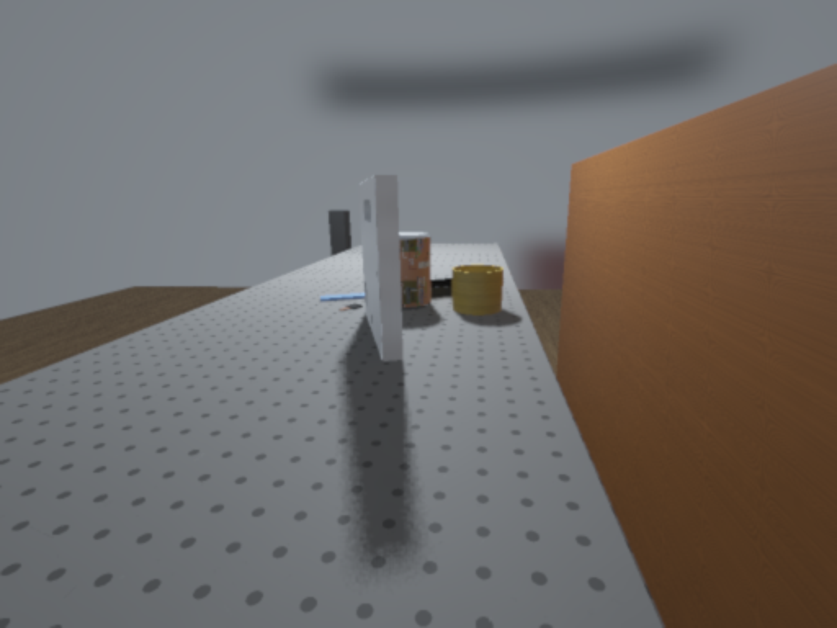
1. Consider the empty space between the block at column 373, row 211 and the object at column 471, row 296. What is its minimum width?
105 mm.
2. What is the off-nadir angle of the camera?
75°.
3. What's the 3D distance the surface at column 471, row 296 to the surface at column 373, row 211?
227 mm.
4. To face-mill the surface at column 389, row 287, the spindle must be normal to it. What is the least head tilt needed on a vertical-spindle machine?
90°.
